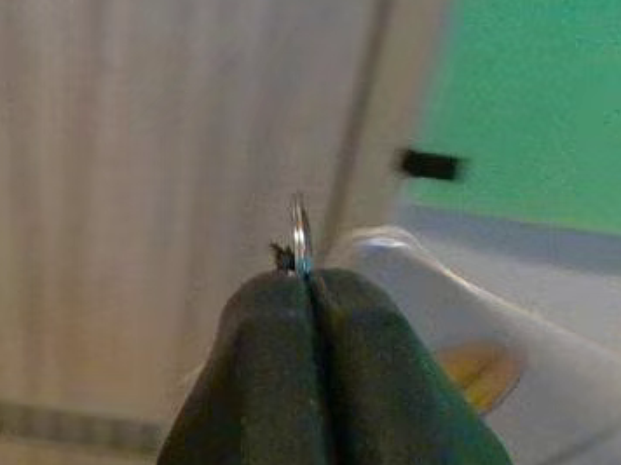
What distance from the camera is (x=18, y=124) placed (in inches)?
24.50

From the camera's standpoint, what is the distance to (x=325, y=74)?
60.1 centimetres

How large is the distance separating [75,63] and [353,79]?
0.778 feet

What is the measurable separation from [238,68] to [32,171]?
0.221m

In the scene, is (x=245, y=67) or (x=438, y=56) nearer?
(x=438, y=56)

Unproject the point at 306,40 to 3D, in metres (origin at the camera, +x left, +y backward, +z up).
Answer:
(0.004, -0.587, 0.158)

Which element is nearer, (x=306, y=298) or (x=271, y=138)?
(x=306, y=298)

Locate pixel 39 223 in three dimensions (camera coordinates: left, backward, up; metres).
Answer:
(0.266, -0.677, 0.008)

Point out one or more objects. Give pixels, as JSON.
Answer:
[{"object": "thin metal key ring", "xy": [300, 230]}]

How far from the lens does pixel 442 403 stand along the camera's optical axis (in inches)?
2.69

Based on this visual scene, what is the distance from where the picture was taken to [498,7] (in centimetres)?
41.7

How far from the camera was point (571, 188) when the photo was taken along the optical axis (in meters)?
0.473

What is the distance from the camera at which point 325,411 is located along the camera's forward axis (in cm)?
6.8

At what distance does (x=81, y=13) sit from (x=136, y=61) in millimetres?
60

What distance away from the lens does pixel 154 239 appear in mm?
684

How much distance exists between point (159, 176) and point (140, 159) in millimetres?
24

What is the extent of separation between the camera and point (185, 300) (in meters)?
0.722
